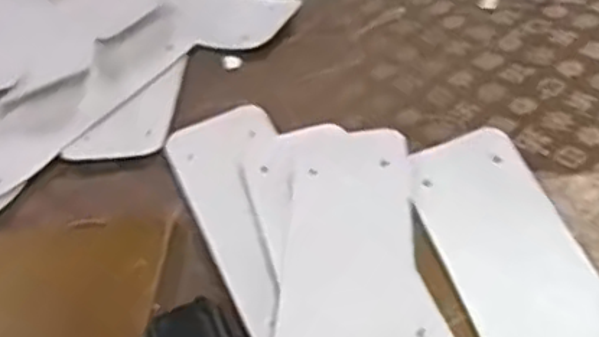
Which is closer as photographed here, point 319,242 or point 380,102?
point 319,242

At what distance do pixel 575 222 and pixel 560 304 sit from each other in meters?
0.08

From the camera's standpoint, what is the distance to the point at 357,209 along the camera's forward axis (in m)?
0.59

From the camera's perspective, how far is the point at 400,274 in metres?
0.53

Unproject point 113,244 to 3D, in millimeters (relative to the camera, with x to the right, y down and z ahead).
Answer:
(-135, 56, 622)

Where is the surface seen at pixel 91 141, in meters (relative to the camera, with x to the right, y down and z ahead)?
(-0.175, -0.022, 0.724)

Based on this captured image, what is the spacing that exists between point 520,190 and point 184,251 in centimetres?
24.2

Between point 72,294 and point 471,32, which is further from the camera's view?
point 471,32

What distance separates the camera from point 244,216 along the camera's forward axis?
2.005ft

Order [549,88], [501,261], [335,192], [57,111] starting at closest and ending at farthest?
[501,261] < [335,192] < [549,88] < [57,111]

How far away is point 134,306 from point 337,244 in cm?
14.1

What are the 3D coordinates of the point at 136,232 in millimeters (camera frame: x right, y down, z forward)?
(-120, 48, 627)

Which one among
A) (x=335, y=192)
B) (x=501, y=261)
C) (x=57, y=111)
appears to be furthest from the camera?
(x=57, y=111)

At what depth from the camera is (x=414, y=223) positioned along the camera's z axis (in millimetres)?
572

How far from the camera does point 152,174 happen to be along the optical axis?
0.68 m

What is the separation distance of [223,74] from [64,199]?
0.631 ft

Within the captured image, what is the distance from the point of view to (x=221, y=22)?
83.6 cm

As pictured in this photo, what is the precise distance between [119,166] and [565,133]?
360 mm

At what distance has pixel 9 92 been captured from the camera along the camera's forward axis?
788 millimetres

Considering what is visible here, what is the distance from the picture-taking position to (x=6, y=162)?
28.26 inches

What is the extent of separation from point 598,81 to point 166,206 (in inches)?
14.50

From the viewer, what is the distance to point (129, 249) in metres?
0.61

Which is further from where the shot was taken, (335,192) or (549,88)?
(549,88)
